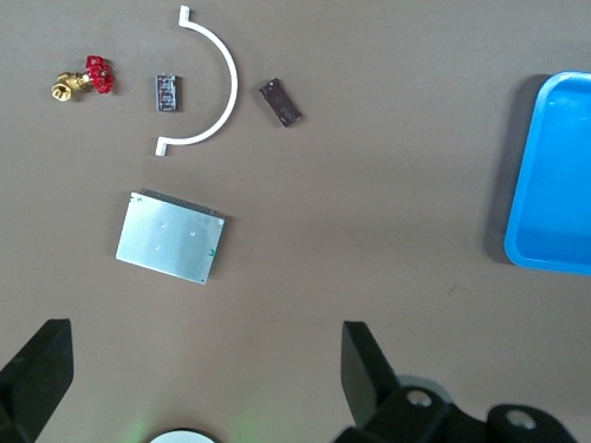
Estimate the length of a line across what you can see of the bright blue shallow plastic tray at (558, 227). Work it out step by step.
Real span ~ 26.2 cm
Edge pixels: (557, 75), (557, 271)
Apparent span = 271 - 75 = 196 px
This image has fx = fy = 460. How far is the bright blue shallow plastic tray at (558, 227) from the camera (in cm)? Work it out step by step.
Depth = focal length * real span / apparent span = 460 * 26.2 / 196 = 61.5 cm
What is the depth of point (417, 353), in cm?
67.6
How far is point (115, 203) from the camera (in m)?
0.652
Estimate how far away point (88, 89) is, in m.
0.626
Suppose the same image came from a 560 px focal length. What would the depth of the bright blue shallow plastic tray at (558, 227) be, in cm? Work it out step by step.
Depth = focal length * real span / apparent span = 560 * 26.2 / 196 = 74.9 cm
